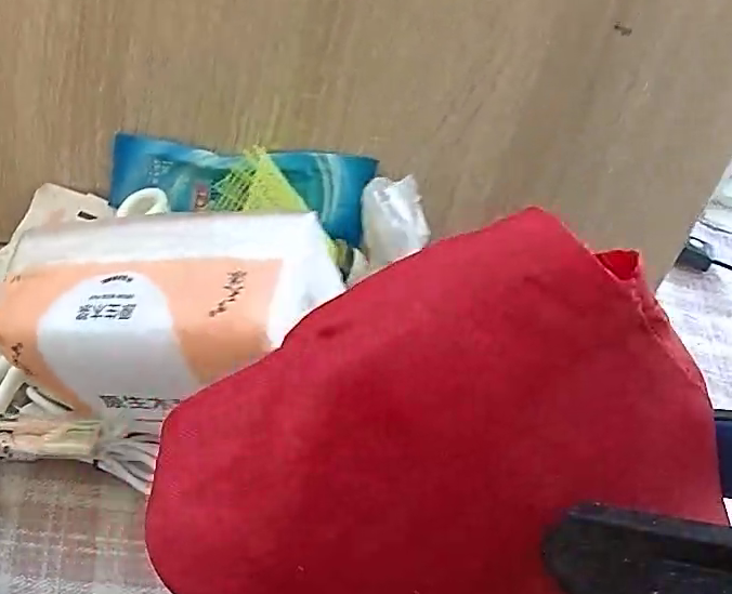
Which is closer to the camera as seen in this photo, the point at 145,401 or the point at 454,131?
the point at 145,401

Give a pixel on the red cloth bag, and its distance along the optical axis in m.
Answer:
(435, 513), 0.089 m

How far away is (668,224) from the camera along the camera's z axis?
31.3 centimetres

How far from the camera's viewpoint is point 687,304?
372 millimetres

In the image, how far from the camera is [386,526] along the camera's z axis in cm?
8.9

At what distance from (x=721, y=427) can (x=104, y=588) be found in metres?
0.212

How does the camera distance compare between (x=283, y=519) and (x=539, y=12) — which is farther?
(x=539, y=12)

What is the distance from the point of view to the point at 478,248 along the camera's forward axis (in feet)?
0.311

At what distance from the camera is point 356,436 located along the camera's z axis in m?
0.088

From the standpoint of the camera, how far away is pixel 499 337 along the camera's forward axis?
0.290 feet

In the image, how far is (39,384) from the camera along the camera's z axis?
190mm

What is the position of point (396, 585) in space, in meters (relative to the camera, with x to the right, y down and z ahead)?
(0.004, 0.041, 0.090)

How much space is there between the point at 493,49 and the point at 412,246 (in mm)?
98

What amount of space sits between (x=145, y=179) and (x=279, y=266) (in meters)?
0.141

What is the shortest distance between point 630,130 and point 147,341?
224mm

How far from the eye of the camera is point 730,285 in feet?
1.298

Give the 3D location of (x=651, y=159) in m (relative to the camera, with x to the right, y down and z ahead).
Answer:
(0.129, -0.070, 0.290)

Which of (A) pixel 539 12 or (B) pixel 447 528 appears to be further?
(A) pixel 539 12
